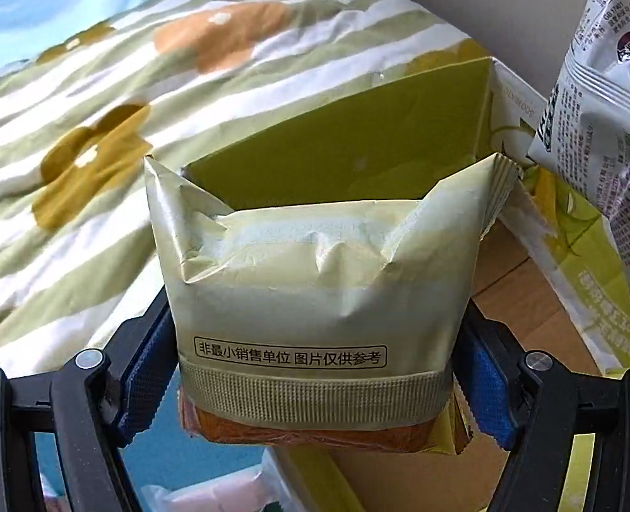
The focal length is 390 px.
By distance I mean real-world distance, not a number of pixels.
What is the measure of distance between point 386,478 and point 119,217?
19.53 inches

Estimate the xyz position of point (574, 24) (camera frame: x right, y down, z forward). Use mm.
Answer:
(501, -410, 515)

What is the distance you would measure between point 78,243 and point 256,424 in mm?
555

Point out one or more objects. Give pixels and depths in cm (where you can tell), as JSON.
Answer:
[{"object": "pale green snack bag", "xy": [316, 294], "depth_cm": 8.6}, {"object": "open cardboard box", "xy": [524, 334]}]

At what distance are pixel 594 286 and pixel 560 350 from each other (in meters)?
0.061

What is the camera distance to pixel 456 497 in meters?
0.228

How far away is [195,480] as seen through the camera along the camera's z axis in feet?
0.800

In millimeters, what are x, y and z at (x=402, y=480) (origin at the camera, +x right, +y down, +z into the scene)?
(60, 163, 239)

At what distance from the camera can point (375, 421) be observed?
0.092 metres

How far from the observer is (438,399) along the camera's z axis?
0.309 ft

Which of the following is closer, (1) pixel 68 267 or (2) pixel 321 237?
(2) pixel 321 237

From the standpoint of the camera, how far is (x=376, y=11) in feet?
2.409

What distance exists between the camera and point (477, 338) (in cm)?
8.8

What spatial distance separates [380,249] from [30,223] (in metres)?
0.699

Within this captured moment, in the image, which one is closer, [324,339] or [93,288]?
[324,339]

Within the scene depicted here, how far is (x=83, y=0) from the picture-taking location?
855 millimetres

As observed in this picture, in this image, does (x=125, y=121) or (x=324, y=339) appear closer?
(x=324, y=339)

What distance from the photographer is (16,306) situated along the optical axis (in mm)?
493
